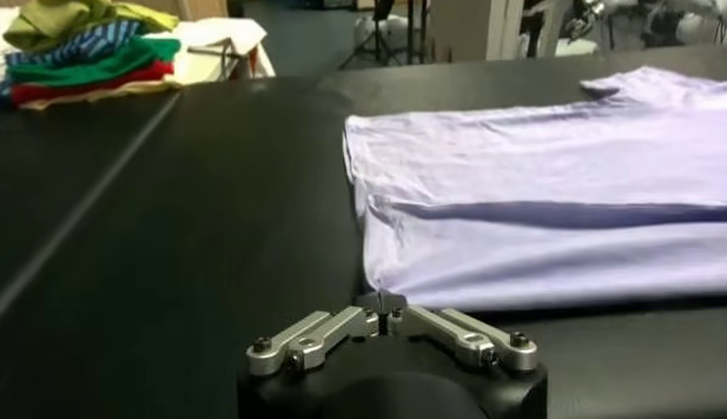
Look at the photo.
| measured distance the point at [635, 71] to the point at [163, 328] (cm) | 65.3 |
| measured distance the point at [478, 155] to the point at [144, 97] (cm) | 51.1 |
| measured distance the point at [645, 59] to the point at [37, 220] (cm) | 83.8 |
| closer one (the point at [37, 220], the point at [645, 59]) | point at [37, 220] |
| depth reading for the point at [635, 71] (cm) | 54.3 |
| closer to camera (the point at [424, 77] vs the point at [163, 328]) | point at [163, 328] |
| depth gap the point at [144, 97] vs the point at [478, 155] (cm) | 20.1 |
